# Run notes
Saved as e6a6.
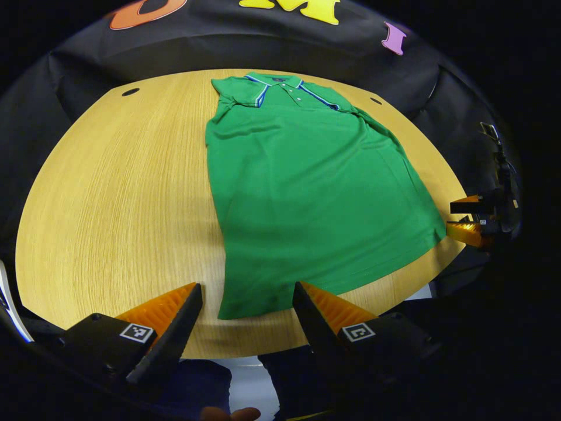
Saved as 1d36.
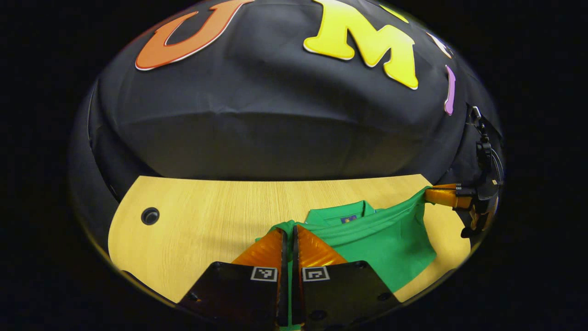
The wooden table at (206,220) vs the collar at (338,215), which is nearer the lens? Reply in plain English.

The wooden table is nearer.

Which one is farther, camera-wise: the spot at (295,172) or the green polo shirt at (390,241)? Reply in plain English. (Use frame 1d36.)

The spot at (295,172) is the more distant one.

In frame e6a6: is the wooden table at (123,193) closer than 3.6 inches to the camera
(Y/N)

N

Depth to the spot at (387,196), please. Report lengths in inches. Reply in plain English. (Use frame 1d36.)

The depth is 13.4 inches.

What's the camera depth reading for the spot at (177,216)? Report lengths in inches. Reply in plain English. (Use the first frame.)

I'd say 6.3 inches.

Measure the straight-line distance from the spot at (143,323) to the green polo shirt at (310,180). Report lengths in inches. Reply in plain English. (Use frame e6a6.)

roughly 8.5 inches

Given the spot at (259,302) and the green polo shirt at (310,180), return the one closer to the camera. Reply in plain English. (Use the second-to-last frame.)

The spot at (259,302) is nearer.

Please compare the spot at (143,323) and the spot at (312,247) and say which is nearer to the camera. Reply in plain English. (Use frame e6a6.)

It's the spot at (143,323).

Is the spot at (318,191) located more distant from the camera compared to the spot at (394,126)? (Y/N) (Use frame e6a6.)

N

